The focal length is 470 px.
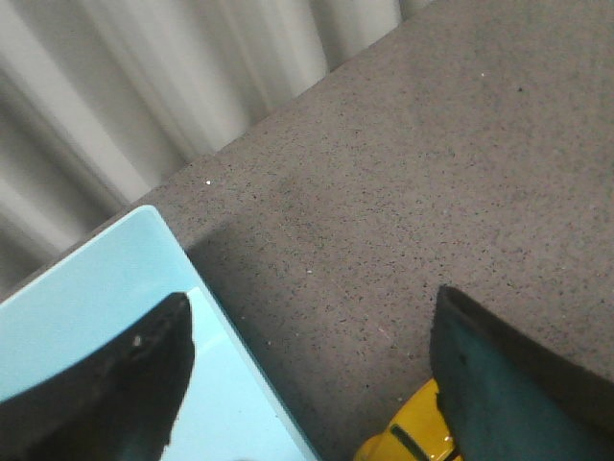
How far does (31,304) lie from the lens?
1.139 ft

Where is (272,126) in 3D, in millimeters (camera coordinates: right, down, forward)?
(-40, -99, 550)

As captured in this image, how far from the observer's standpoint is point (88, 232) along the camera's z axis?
1.783 feet

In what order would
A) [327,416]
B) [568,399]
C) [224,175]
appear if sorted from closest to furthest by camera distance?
[568,399] → [327,416] → [224,175]

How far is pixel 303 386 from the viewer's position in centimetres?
33.8

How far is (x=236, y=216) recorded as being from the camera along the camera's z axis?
0.47m

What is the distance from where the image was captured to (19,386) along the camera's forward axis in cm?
37.8

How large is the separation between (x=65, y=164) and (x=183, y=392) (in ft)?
1.56

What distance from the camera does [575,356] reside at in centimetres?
29.9

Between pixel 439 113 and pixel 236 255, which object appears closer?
pixel 236 255

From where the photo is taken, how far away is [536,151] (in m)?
0.41

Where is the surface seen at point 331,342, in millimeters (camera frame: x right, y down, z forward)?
(18, 98, 354)

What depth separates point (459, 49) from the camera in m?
0.54

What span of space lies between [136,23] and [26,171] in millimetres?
184

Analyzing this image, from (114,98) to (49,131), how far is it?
0.07 metres

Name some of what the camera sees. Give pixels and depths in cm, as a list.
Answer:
- yellow beetle (408, 445): 26.4 cm

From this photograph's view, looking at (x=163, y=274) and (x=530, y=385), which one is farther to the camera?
(x=163, y=274)

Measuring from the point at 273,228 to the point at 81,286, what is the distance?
0.17 m
